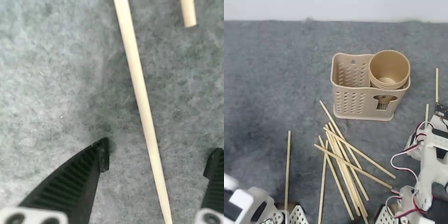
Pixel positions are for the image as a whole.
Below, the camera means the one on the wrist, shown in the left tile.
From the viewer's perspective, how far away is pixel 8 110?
0.383 feet

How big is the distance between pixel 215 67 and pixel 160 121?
0.120ft

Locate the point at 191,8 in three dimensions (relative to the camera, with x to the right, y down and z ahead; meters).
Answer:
(0.033, -0.043, 0.085)

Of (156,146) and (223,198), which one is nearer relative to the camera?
(223,198)

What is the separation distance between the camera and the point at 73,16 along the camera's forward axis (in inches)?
3.81

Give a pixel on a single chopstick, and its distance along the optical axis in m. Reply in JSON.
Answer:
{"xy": [141, 102], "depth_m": 0.104}

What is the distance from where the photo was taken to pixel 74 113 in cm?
11.3

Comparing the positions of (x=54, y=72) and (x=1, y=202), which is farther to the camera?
(x=1, y=202)

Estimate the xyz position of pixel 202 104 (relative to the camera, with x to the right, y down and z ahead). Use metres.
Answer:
(0.045, -0.004, 0.104)

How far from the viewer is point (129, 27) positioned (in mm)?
92

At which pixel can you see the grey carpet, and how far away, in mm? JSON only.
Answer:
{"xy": [32, 70], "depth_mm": 108}

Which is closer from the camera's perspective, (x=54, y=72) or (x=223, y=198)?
(x=223, y=198)

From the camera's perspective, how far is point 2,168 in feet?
0.424

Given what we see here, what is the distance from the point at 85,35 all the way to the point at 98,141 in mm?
53

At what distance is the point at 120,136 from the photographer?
11.4cm

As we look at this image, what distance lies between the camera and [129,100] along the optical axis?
0.106m

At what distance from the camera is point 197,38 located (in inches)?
3.67

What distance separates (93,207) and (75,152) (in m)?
0.040

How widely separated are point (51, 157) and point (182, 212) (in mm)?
87
